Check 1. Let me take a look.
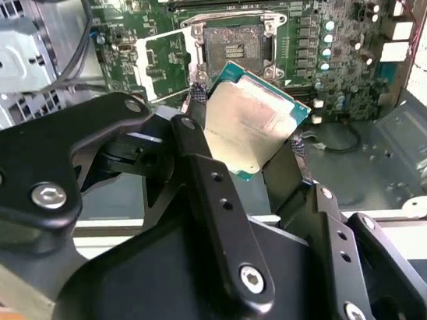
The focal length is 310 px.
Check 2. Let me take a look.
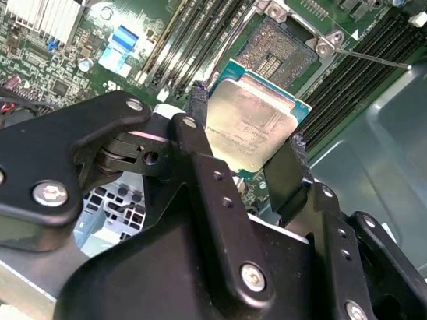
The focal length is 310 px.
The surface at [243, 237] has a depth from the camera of 71 mm.
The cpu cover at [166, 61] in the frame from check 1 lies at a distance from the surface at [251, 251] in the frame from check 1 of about 287 mm.
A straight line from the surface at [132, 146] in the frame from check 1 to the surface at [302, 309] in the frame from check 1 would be 68 mm long.
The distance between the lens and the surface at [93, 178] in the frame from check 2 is 98 mm.
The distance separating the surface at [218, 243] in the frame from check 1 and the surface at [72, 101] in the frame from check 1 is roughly 361 mm.
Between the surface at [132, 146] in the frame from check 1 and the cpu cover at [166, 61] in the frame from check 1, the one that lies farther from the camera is the cpu cover at [166, 61] in the frame from check 1.
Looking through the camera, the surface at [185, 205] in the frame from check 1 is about 88 mm away.
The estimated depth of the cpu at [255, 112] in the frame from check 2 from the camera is 139 mm.
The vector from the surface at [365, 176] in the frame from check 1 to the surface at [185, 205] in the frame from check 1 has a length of 243 mm.
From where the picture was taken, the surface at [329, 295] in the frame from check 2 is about 70 mm away.
